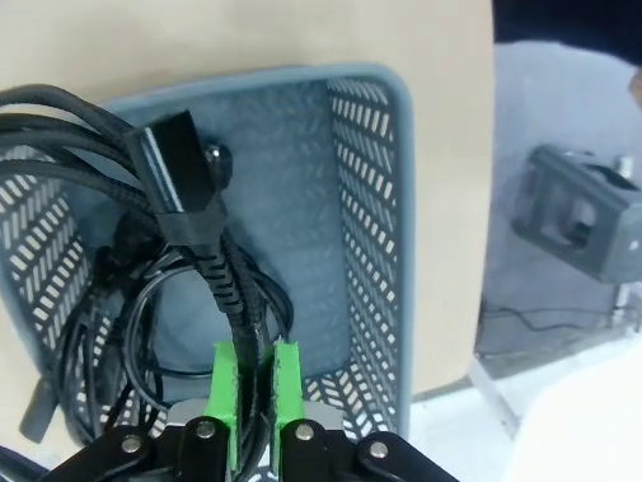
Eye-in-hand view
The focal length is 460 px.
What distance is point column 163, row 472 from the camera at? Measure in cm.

Approximately 8.9 cm

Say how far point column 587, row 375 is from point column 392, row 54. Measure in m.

Approximately 0.515 m

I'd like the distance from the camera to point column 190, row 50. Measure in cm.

Approximately 28.8 cm

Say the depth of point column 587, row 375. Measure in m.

Approximately 0.555 m

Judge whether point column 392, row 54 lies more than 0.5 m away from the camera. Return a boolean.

False

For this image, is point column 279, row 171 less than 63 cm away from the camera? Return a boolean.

True

